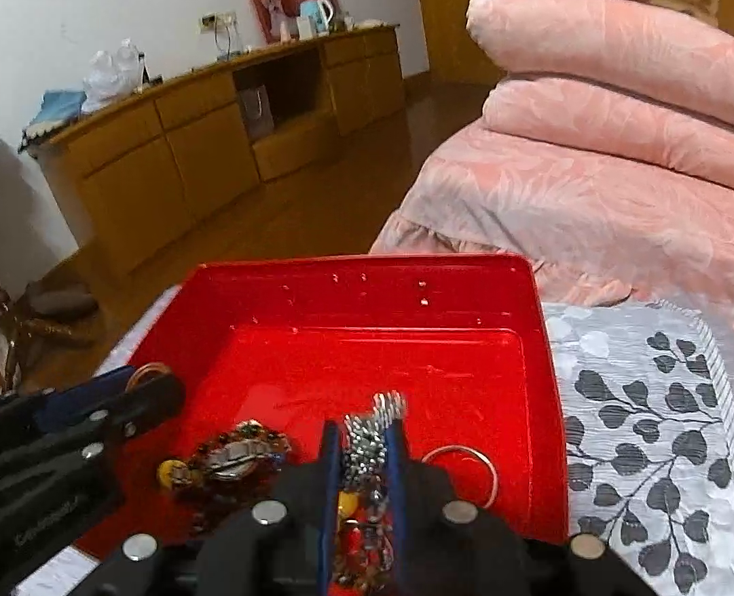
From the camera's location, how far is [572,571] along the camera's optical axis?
2.14 inches

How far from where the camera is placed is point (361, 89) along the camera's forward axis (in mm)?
2186

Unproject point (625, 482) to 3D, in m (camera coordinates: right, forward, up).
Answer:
(0.147, 0.185, -0.100)

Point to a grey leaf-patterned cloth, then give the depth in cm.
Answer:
(666, 431), 20.2 cm

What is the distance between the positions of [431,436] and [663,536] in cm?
15.5

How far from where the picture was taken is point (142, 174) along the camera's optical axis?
132.5 cm

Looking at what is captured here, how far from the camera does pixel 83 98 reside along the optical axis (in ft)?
4.110

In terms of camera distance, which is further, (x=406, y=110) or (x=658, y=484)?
(x=406, y=110)

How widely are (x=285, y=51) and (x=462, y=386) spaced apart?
188.5 centimetres

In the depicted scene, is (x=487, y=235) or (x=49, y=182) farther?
(x=49, y=182)

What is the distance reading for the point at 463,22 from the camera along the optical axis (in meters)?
2.993

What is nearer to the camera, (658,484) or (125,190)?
(658,484)

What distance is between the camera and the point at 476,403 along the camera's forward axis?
0.253 m

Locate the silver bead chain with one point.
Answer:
(369, 441)

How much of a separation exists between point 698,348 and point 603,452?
13.4 cm

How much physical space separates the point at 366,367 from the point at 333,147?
1963mm

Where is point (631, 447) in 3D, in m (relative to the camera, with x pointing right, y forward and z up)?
(0.159, 0.201, -0.085)

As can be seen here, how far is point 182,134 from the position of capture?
1411 millimetres

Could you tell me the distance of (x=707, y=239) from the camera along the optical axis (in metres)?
0.459
